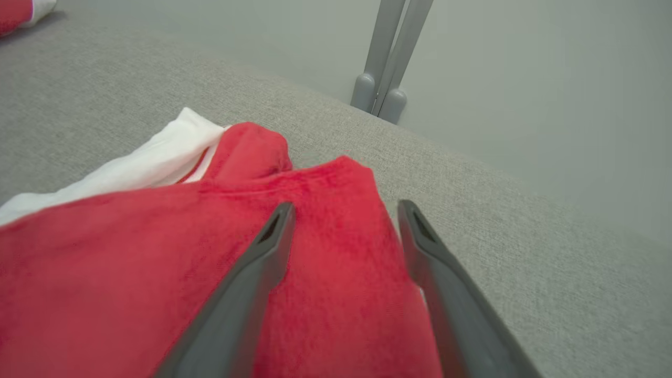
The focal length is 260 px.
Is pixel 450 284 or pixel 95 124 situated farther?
pixel 95 124

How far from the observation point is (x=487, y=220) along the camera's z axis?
194 mm

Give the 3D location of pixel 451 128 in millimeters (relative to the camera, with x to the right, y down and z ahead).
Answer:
(226, -120, 509)

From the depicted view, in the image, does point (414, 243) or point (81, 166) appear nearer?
point (414, 243)

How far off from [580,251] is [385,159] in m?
0.17

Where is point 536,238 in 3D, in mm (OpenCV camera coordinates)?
(151, 37, 194)

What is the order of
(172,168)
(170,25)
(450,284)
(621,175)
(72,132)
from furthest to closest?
(170,25) → (621,175) → (72,132) → (172,168) → (450,284)

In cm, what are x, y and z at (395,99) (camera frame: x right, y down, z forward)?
(11.5, -17.8, 51.0)

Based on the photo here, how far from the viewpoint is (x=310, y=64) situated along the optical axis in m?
0.54

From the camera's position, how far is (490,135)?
1.594ft

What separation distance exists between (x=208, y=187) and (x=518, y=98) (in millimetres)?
487

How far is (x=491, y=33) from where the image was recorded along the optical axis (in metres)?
0.37

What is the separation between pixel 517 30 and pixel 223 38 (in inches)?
22.66

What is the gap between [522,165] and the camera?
1.637 ft

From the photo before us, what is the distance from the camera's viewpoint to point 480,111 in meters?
0.46

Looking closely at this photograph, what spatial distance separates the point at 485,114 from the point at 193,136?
47.8cm

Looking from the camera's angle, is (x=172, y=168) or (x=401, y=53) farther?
(x=401, y=53)

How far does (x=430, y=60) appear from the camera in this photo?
0.44 metres

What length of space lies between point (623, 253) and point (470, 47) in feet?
1.10

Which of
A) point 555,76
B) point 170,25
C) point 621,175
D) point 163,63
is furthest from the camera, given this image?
point 170,25

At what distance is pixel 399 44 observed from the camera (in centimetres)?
44.1

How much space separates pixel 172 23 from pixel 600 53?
83.4cm

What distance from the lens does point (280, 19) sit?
49.8cm
